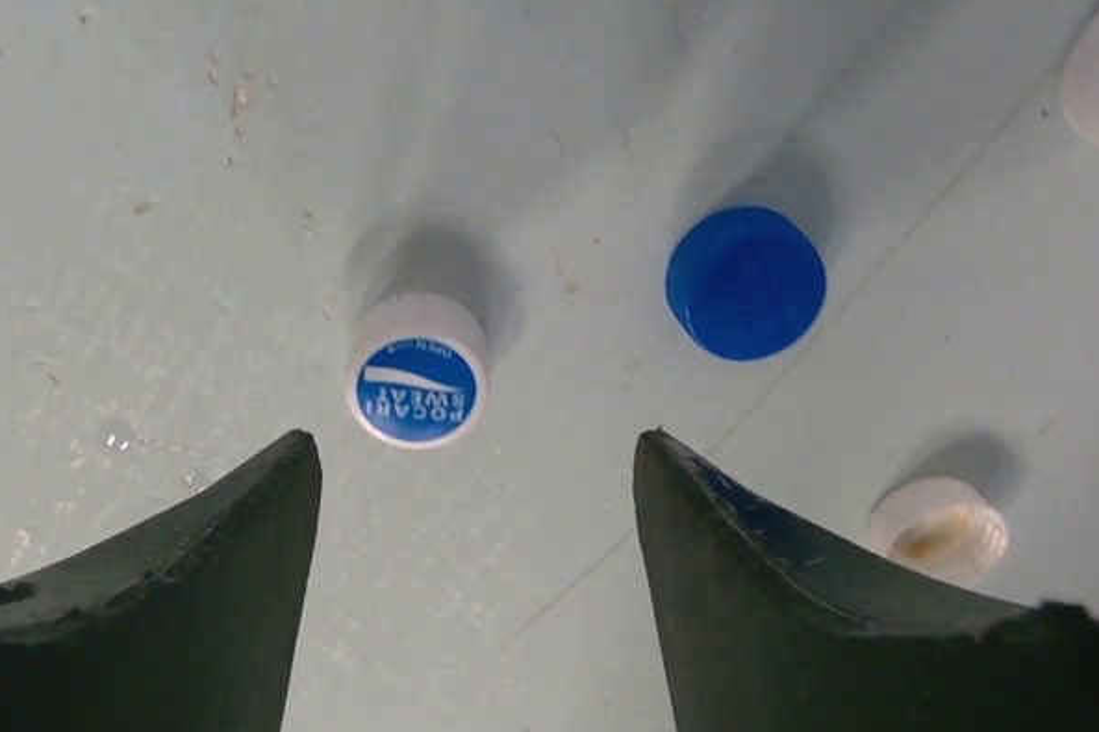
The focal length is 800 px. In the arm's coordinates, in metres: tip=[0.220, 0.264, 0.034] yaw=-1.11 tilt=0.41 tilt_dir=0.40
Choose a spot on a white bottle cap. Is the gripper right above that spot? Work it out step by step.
White bottle cap: pixel (419, 354)
Going straight down, the gripper lands at: (472, 404)
Gap right in the image ~ -0.010 m
Gap up in the image ~ 0.012 m
Image right, in the arm's axes = (cos(yaw), sin(yaw)) = (cos(-1.11), sin(-1.11)) = (0.445, -0.896)
Image up, in the arm's axes = (-sin(yaw), cos(yaw)) = (0.896, 0.445)
Move = gap right * image right + gap up * image up = -0.010 * (0.445, -0.896) + 0.012 * (0.896, 0.445) = (0.006, 0.014) m
New position = tip + move = (0.220, 0.264) + (0.006, 0.014) = (0.226, 0.278) m
Distance to move = sqrt(0.006**2 + 0.014**2) = 0.015 m
Lined up (within 0.02 m)? 0.015 < 0.02, so yes
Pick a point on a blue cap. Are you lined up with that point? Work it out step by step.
Blue cap: pixel (745, 267)
Going straight down, the gripper lands at: (472, 404)
Gap right in the image ~ 0.054 m
Gap up in the image ~ 0.027 m
Image right, in the arm's axes = (cos(yaw), sin(yaw)) = (cos(-1.11), sin(-1.11)) = (0.445, -0.896)
Image up, in the arm's axes = (-sin(yaw), cos(yaw)) = (0.896, 0.445)
Move = gap right * image right + gap up * image up = 0.054 * (0.445, -0.896) + 0.027 * (0.896, 0.445) = (0.048, -0.036) m
New position = tip + move = (0.220, 0.264) + (0.048, -0.036) = (0.268, 0.228) m
Distance to move = sqrt(0.048**2 + (-0.036)**2) = 0.060 m
Lined up (within 0.02 m)? 0.060 >= 0.02, so no
